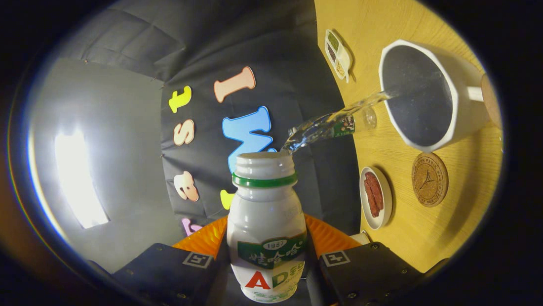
<question>what depth is the white divided tray at (338,55) at
Round it.</question>
<answer>approximately 35 cm</answer>
<question>hey which is further back, the white plastic bottle at (266,223) or the spot at pixel (165,176)</question>
<answer>the spot at pixel (165,176)</answer>
<question>Is it the case that the spot at pixel (380,109) is closer to the camera than the green label at (349,125)? Yes or no?</question>
<answer>yes</answer>
<question>Work out how far the spot at pixel (286,195) is from the camera's viewpoint. Round it.</question>
<answer>approximately 10 cm</answer>
<question>Could you estimate how far the spot at pixel (322,180) is from the camera? Round it.</question>
<answer>approximately 66 cm</answer>
<question>How far does the camera sit from the spot at pixel (198,105)? Round it.</question>
<answer>approximately 94 cm</answer>
